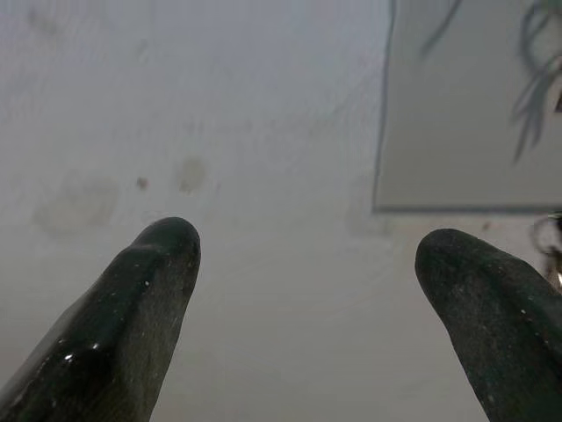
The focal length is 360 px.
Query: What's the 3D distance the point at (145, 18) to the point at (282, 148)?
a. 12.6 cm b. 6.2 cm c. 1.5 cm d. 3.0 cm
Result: a. 12.6 cm
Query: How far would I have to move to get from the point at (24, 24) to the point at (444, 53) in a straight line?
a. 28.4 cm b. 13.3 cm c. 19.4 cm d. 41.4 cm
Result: a. 28.4 cm
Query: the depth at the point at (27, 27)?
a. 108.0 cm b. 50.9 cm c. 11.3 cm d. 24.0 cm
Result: d. 24.0 cm
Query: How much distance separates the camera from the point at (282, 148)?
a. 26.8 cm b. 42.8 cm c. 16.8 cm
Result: a. 26.8 cm
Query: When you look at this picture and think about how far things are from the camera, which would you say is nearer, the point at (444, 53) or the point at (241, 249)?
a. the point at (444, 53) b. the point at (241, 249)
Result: a. the point at (444, 53)
